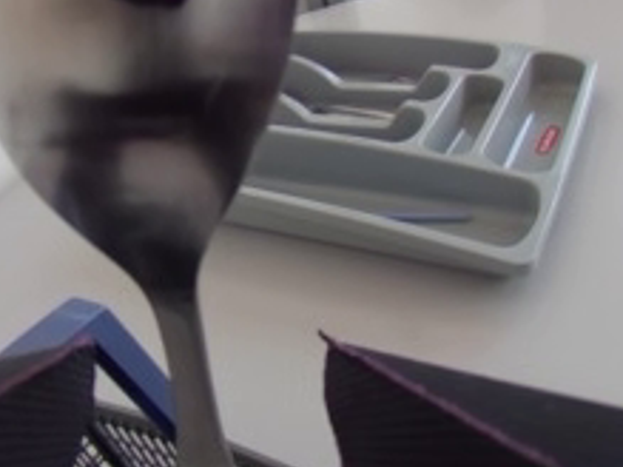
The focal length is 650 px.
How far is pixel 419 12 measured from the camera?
2.700 feet

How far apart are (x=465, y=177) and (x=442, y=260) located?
73mm

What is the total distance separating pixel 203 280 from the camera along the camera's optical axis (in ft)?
1.692

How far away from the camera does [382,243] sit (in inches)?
18.38

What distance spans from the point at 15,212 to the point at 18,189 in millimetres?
53

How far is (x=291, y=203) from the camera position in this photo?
0.476 m

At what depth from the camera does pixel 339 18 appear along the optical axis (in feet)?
2.871

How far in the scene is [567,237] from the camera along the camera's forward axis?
44.7 cm

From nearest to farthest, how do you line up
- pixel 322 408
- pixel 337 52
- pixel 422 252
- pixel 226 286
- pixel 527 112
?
1. pixel 322 408
2. pixel 422 252
3. pixel 226 286
4. pixel 527 112
5. pixel 337 52

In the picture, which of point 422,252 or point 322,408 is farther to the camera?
point 422,252

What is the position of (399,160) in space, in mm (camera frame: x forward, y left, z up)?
(504, -70, 56)

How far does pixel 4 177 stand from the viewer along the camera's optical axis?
2.441 feet

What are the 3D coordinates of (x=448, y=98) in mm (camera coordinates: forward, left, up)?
(544, -121, 115)

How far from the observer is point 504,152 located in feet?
1.718

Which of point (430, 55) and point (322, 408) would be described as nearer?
point (322, 408)

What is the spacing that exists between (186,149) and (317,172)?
0.493 m

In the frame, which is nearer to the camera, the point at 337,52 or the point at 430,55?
the point at 430,55

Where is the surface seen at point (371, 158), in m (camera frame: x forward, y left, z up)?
(0.517, -0.049, 0.060)

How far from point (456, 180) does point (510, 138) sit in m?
0.089

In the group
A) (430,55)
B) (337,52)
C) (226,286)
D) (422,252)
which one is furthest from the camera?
(337,52)

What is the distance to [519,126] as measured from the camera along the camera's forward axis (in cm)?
55.2

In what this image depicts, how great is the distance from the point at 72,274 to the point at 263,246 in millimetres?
184

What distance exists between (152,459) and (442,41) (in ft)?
1.644
